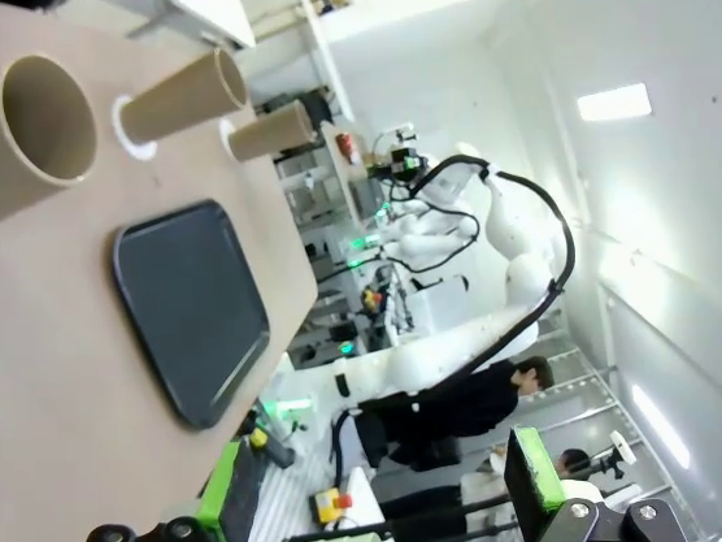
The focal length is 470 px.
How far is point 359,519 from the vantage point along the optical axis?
3.850 ft

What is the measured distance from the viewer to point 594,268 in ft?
13.543

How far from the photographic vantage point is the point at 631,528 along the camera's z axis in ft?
0.247

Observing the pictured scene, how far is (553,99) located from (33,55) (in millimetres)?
4168

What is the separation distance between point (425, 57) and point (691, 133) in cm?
303.2

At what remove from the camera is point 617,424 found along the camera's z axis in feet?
12.038

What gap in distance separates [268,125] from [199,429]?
581mm

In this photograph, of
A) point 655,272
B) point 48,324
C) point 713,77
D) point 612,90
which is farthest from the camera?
point 655,272

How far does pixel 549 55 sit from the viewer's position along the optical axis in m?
3.516

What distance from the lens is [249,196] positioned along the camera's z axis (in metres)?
0.943

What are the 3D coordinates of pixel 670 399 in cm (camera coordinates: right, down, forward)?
(254.3, 103.3, 319.5)

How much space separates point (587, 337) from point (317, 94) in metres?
3.682

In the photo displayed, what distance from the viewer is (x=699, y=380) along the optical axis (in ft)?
8.963

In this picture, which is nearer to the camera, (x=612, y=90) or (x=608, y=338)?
(x=612, y=90)

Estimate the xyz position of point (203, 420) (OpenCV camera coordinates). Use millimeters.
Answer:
(-192, 182, 537)

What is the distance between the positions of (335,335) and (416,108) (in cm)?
293.5

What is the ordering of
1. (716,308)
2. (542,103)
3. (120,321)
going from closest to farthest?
(120,321), (716,308), (542,103)

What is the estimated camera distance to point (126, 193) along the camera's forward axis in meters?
0.532

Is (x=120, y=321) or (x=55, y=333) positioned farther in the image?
(x=120, y=321)

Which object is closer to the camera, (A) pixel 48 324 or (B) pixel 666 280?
(A) pixel 48 324

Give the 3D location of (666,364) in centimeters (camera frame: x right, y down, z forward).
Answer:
(245.1, 73.1, 318.7)

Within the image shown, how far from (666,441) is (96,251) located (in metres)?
4.212

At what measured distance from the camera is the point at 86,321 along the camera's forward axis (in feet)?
1.336
